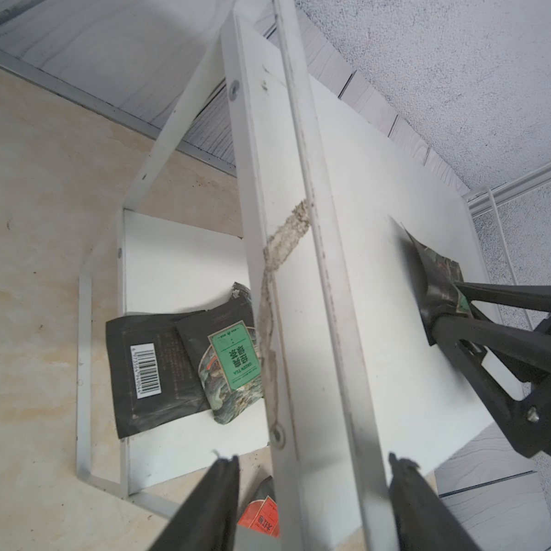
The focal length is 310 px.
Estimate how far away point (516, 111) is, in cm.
55.0
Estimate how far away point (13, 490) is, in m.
0.28
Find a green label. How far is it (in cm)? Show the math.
Pixel: (232, 343)
Endpoints: (226, 329), (248, 381)
Apparent size = √((248 - 226)² + (381 - 329)²) = 56 px
Real size ≈ 4.8 cm
Depth = focal length · real size / apparent size = 310 · 4.8 / 56 = 26.6 cm
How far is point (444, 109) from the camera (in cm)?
53.7
